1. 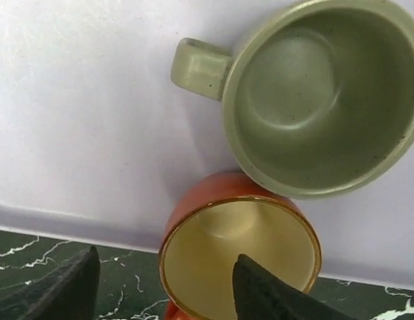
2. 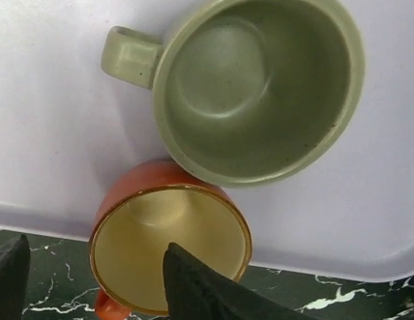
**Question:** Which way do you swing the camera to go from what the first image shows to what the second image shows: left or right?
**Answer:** right

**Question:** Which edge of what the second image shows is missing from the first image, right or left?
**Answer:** right

